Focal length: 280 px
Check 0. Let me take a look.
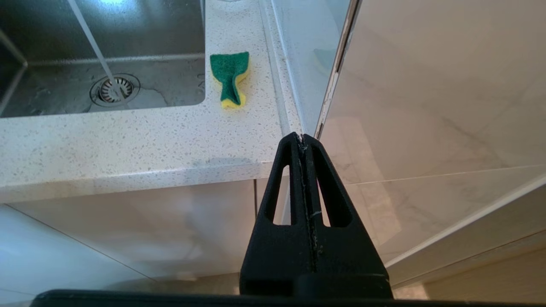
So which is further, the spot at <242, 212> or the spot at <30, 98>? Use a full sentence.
Checking the spot at <242, 212> against the spot at <30, 98>, the farther from the camera turns out to be the spot at <30, 98>.
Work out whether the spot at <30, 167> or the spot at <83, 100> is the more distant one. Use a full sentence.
Of the spot at <30, 167> and the spot at <83, 100>, the more remote from the camera is the spot at <83, 100>.
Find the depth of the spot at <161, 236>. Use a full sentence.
From the lens, the spot at <161, 236> is about 47.8 cm away.
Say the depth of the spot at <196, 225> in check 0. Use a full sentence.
The distance from the camera to the spot at <196, 225> in check 0 is 45.9 cm.
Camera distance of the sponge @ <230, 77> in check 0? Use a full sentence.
The estimated depth of the sponge @ <230, 77> in check 0 from the camera is 37.8 cm.
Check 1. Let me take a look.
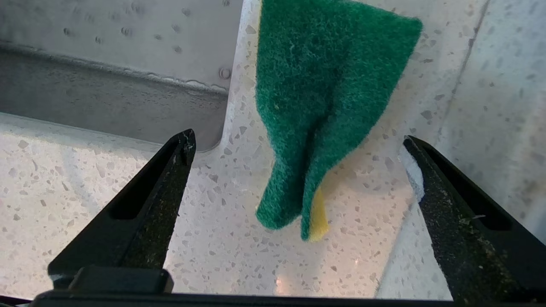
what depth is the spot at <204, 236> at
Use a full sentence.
The z-distance from the camera to the spot at <204, 236> is 14.6 cm.
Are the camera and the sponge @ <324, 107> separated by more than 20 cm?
No.
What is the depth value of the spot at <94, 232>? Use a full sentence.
The range from the camera to the spot at <94, 232> is 7.1 cm.
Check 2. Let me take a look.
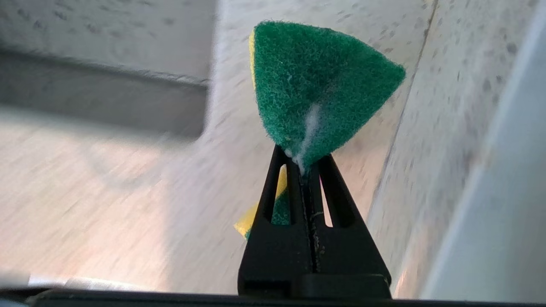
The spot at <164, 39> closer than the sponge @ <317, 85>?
No.
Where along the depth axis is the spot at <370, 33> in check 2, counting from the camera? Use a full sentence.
The camera sees the spot at <370, 33> in check 2 at a depth of 13.7 cm.
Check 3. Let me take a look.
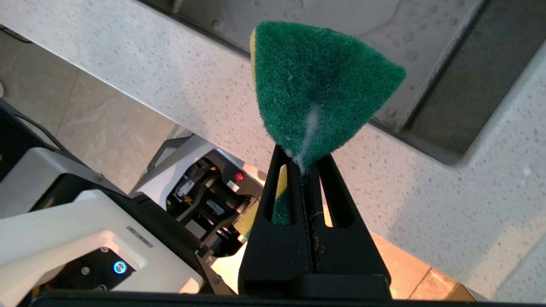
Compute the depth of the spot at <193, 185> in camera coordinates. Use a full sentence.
In camera coordinates, the spot at <193, 185> has a depth of 106.0 cm.
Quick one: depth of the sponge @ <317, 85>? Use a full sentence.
The distance from the camera to the sponge @ <317, 85> is 10.0 cm.
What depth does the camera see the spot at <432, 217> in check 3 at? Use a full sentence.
The range from the camera to the spot at <432, 217> in check 3 is 29.2 cm.
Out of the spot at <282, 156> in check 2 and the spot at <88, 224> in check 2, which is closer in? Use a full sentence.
Comparing how far the spot at <282, 156> in check 2 and the spot at <88, 224> in check 2 are from the camera, the nearer is the spot at <282, 156> in check 2.
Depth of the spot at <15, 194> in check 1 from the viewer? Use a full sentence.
The depth of the spot at <15, 194> in check 1 is 14.2 cm.
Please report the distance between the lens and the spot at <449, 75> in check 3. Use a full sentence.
The distance between the camera and the spot at <449, 75> in check 3 comes out to 41.9 cm.
